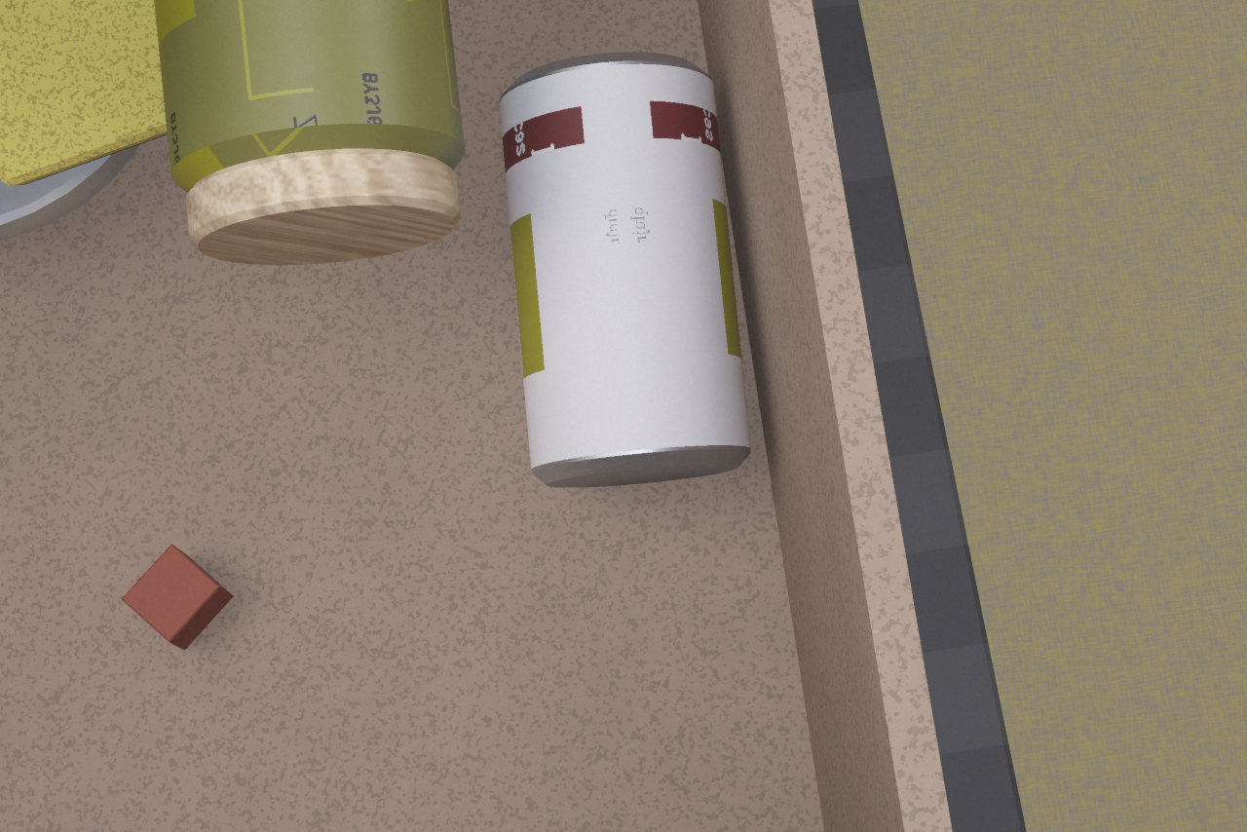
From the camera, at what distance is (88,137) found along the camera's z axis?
1.748 ft

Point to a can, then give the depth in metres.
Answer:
(623, 272), 0.533 metres

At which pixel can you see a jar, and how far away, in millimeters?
(312, 126), 472 millimeters

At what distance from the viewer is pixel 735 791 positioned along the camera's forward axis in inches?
22.40

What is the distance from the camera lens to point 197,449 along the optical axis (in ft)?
1.955

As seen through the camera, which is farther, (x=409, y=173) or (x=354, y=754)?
(x=354, y=754)

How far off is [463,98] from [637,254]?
0.123 m

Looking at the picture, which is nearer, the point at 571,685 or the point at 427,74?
the point at 427,74

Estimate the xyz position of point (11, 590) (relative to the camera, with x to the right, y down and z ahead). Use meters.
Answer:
(-0.192, 0.055, 0.585)

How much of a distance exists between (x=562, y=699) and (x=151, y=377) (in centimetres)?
16.8

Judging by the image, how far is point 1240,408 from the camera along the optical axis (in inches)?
59.39

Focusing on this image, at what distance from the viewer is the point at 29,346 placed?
0.604 meters

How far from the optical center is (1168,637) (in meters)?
1.464

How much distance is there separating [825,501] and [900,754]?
7.8 cm

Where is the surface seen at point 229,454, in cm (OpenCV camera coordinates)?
(-12.6, 1.2, 59.5)

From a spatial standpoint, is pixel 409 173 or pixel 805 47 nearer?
pixel 805 47

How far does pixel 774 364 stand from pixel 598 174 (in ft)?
0.245

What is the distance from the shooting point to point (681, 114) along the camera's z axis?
1.792ft

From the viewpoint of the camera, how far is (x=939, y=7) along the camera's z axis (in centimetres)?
159.5
